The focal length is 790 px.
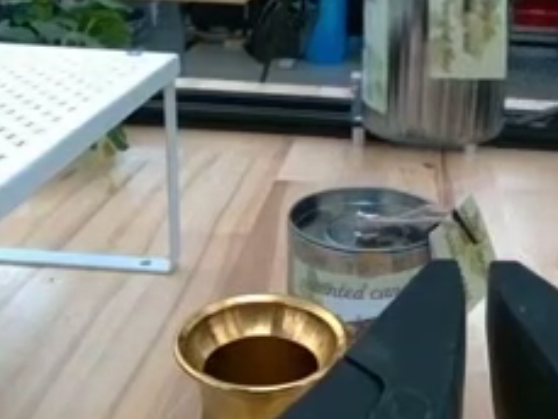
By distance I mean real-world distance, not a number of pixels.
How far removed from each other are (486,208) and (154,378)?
12.12 inches

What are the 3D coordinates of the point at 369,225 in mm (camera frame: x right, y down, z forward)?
(43, 7, 368)

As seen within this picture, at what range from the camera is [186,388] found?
15.97 inches

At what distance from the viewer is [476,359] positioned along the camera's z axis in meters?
0.415

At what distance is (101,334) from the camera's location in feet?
1.489

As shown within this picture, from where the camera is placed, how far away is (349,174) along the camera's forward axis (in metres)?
0.675

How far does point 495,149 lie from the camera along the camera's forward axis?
0.728 metres

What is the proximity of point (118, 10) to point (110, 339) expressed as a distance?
391 mm

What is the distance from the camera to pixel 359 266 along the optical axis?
347 millimetres

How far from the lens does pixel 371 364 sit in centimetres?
7.5

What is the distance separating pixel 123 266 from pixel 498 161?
0.354m

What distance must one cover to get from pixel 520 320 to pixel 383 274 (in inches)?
10.54

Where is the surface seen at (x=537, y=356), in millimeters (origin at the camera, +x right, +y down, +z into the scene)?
(26, 15, 76)

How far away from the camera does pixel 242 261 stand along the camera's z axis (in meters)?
0.532

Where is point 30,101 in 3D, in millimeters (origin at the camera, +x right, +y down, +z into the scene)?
(-110, -50, 377)

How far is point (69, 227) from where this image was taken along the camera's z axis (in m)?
0.578

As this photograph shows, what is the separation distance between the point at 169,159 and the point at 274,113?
0.292m

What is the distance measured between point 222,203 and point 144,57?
0.584 ft
